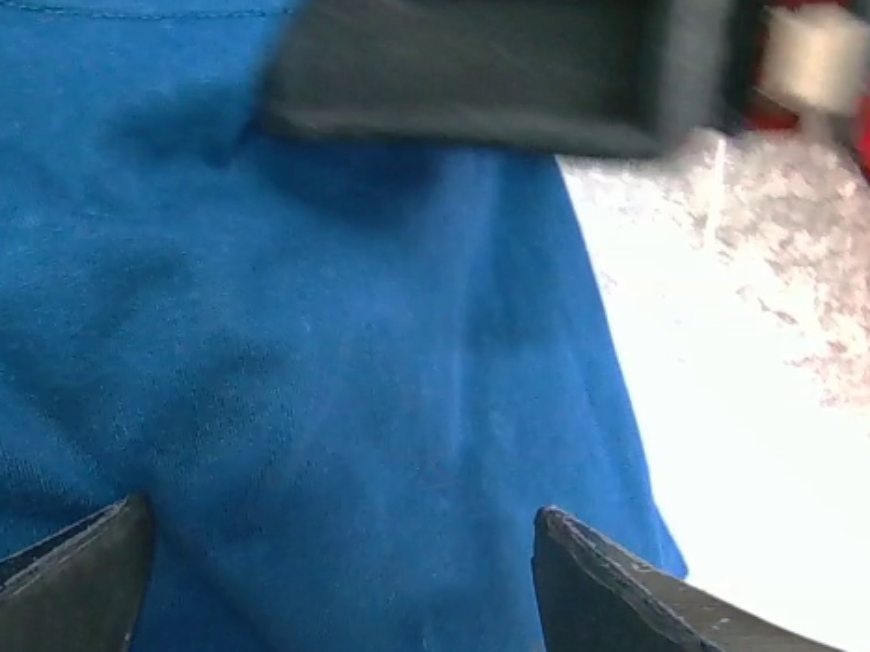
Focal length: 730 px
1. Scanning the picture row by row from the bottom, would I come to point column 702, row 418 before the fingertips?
No.
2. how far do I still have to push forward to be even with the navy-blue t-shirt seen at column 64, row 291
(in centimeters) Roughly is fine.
3 cm.
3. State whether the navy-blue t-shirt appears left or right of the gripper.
Left.
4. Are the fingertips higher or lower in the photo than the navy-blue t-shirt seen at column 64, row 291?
Lower.
